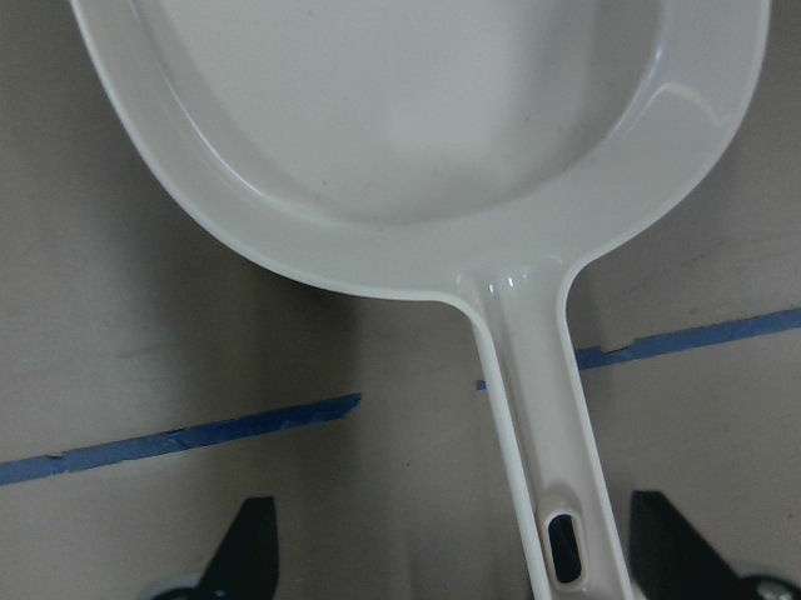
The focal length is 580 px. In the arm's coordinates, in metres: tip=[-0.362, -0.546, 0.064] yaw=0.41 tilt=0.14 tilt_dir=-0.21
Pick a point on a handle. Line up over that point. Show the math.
Handle: at (571, 543)
Going straight down, the gripper lands at: (415, 408)
Offset right in the picture ~ 0.036 m
Offset up in the picture ~ -0.015 m
Picture right, in the arm's axes = (cos(yaw), sin(yaw)) = (cos(0.41), sin(0.41)) = (0.917, 0.399)
Picture up, in the arm's axes = (-sin(yaw), cos(yaw)) = (-0.399, 0.917)
Move = offset right * picture right + offset up * picture up = 0.036 * (0.917, 0.399) + (-0.015) * (-0.399, 0.917) = (0.039, 0.001) m
Goal = tip + move = (-0.362, -0.546) + (0.039, 0.001) = (-0.323, -0.545) m
Distance to move = sqrt(0.039**2 + 0.001**2) = 0.039 m
Lined up already (within 0.02 m)? 0.039 >= 0.02, so no
